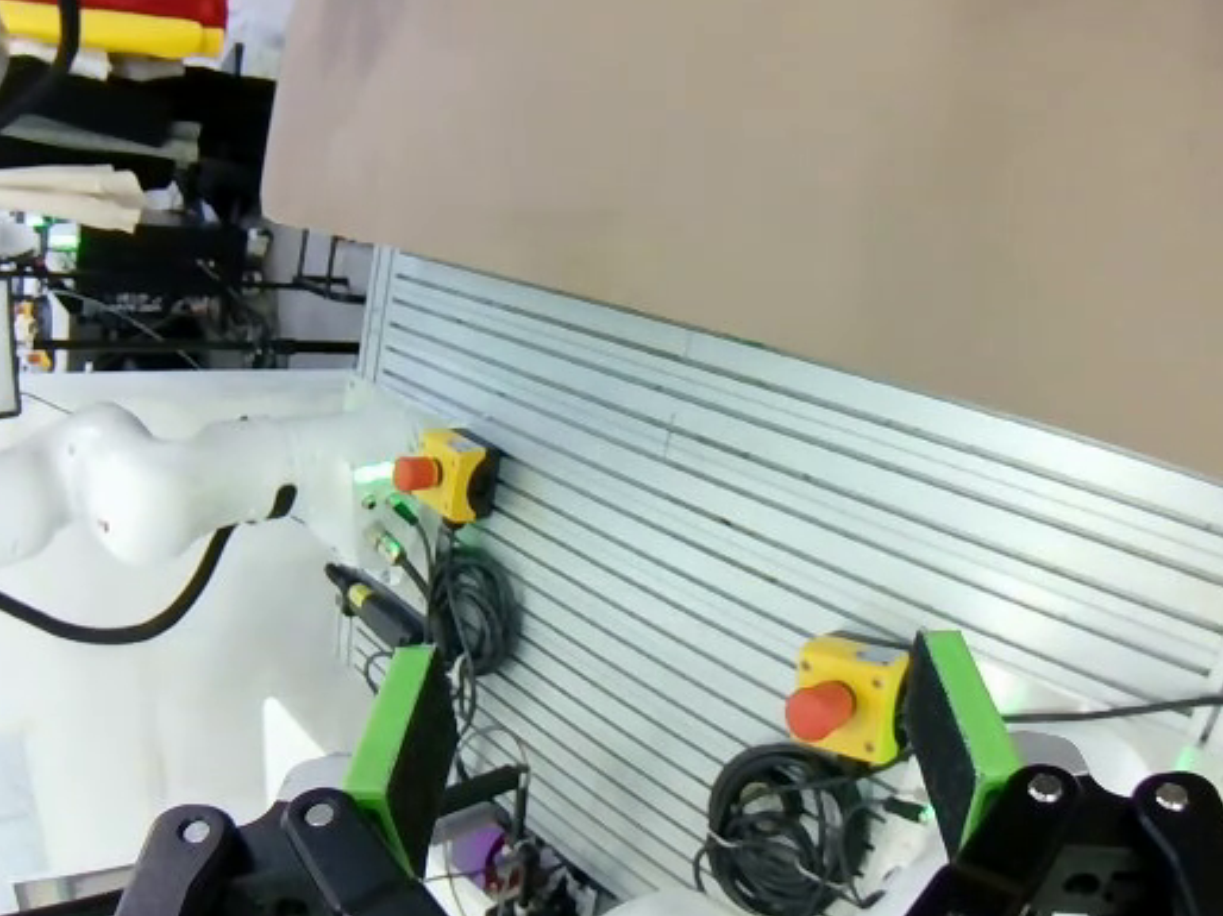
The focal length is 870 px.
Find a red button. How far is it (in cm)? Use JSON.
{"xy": [817, 710], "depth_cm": 55.0}
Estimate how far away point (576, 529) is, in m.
0.833
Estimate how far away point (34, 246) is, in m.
2.435
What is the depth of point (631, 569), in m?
0.789
